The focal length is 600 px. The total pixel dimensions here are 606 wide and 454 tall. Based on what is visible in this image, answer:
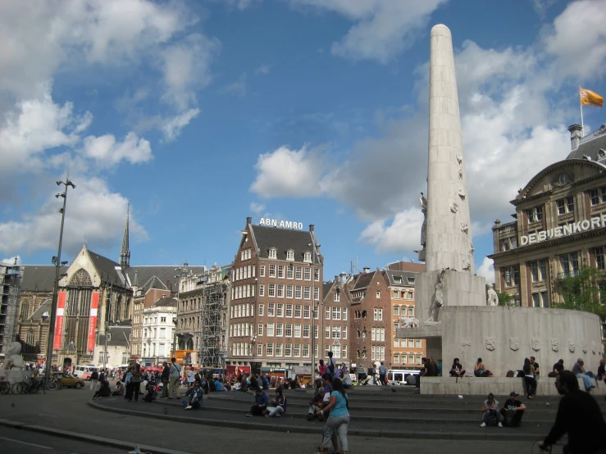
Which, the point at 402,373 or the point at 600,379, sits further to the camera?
the point at 402,373

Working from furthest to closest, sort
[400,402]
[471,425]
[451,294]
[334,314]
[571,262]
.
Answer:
[334,314]
[571,262]
[451,294]
[400,402]
[471,425]

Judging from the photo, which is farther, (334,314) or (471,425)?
(334,314)

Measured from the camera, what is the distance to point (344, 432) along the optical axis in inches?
384

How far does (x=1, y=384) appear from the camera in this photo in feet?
93.8

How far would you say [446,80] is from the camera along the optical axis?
24.7 meters

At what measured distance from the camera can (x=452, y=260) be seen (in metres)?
23.2

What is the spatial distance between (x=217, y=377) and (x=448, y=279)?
770 inches

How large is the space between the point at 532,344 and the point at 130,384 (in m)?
15.2

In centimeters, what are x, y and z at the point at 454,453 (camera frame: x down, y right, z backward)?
(401, 268, -1066)

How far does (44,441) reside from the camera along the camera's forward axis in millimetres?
13016

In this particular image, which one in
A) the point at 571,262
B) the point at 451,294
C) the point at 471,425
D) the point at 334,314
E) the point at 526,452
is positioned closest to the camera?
the point at 526,452

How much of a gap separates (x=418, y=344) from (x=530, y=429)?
2484 inches

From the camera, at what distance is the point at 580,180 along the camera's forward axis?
2060 inches

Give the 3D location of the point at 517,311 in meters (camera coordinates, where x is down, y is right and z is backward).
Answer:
(2.84, 7.18, -20.16)

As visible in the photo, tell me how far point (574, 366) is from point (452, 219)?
293 inches

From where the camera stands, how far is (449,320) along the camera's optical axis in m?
20.5

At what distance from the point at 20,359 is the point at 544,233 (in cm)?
4409

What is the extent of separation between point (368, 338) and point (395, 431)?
61.2m

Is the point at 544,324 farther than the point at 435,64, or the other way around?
the point at 435,64

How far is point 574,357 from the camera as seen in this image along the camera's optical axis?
67.5 ft

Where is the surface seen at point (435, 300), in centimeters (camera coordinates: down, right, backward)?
(271, 490, -2223)

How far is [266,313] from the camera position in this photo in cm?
6706
